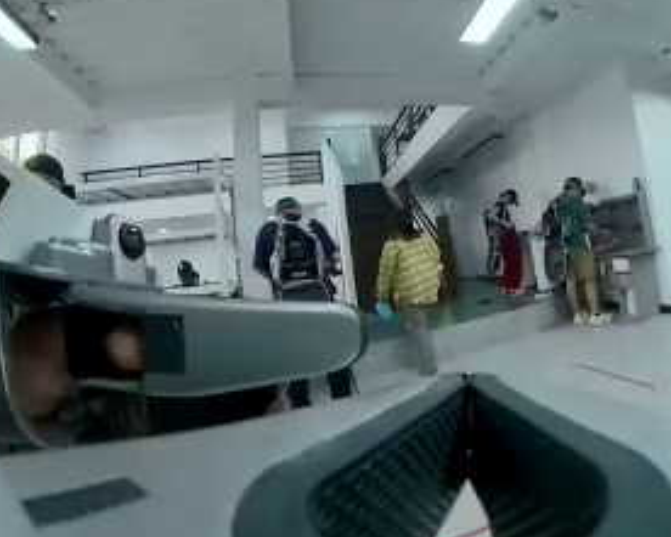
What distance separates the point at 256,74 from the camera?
309.7 centimetres

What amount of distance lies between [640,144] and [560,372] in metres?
2.319

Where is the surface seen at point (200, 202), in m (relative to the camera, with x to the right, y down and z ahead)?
(-2.083, -0.937, 5.842)

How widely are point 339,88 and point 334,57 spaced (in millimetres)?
349

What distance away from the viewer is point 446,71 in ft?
10.265

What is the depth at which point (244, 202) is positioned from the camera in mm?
3233

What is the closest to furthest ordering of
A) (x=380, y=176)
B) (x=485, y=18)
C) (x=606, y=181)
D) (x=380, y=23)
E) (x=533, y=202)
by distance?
(x=485, y=18)
(x=380, y=23)
(x=606, y=181)
(x=533, y=202)
(x=380, y=176)

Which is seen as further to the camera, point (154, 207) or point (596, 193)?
point (154, 207)

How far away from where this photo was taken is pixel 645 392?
161.2 centimetres

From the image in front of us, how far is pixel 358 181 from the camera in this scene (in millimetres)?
5903

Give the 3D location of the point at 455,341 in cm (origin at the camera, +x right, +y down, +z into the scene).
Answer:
(110.7, 72.7, 344.4)

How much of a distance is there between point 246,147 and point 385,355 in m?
2.200

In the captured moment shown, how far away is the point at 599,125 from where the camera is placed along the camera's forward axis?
2.959 metres

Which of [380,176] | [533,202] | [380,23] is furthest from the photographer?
[380,176]

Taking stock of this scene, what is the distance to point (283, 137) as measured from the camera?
6.543 meters

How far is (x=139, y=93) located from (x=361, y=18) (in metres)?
2.154

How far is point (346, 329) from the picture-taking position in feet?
0.433

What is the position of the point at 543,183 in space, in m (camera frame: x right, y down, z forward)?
(2.533, -1.014, 3.979)

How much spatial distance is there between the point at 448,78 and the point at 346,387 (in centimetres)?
293.0

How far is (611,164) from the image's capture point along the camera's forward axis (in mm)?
2909

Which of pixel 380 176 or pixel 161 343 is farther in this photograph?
pixel 380 176

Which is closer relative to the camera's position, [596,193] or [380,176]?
[596,193]

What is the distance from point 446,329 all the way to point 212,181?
2.389 meters
